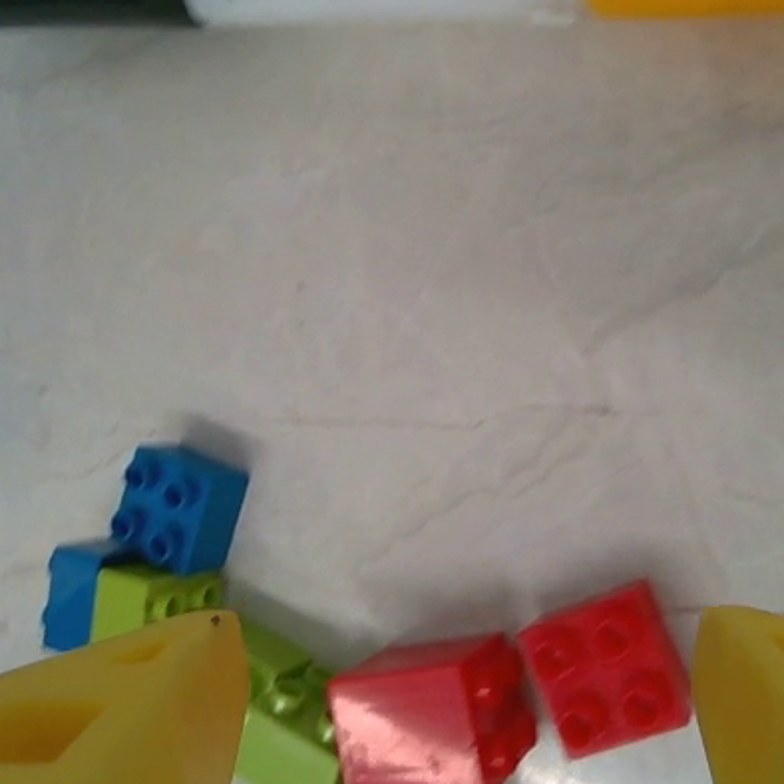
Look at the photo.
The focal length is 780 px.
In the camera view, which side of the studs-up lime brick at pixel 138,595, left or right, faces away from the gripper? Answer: left
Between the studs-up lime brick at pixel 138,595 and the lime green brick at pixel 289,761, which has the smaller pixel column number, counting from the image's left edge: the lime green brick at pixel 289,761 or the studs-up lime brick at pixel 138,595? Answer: the studs-up lime brick
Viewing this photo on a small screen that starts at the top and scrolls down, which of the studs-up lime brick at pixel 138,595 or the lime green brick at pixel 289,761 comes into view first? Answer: the studs-up lime brick
